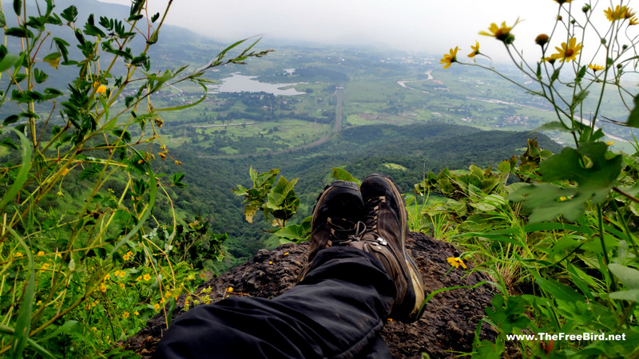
How far is the hiking boot at pixel (391, 243) from the surface at (566, 162)? Don't use digits. Answer: forty-six centimetres
Depth reading at the hiking boot at pixel (391, 243)? Don't use digits. Answer: seventy-five centimetres
What distance separates the surface at (592, 176) from the camera? Don't use digits. Answer: thirty-two centimetres
Which is at a greater distance from the camera, the surface at (343, 274) or the surface at (545, 197)? Answer: the surface at (343, 274)
Camera distance of the surface at (566, 162)? Don't use digits. Answer: thirty-two centimetres
